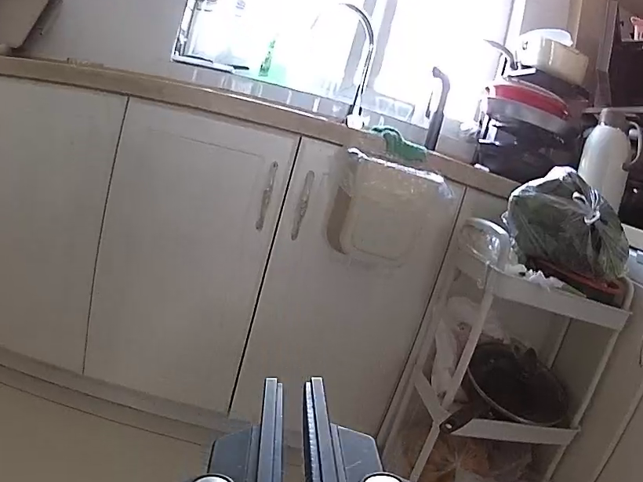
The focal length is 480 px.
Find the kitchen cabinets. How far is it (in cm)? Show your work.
Position in the image: (172, 248)
Edges: (101, 238), (263, 276)
Apparent size = √((263 − 101)² + (276 − 238)²) = 166 px
Real size ≈ 36.0 cm
Depth = focal length × real size / apparent size = 480 × 36.0 / 166 = 104.1 cm
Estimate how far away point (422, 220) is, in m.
0.856
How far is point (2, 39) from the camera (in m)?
1.204
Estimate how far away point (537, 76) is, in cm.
116.5
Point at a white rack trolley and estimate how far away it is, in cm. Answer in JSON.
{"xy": [553, 294], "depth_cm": 74.3}
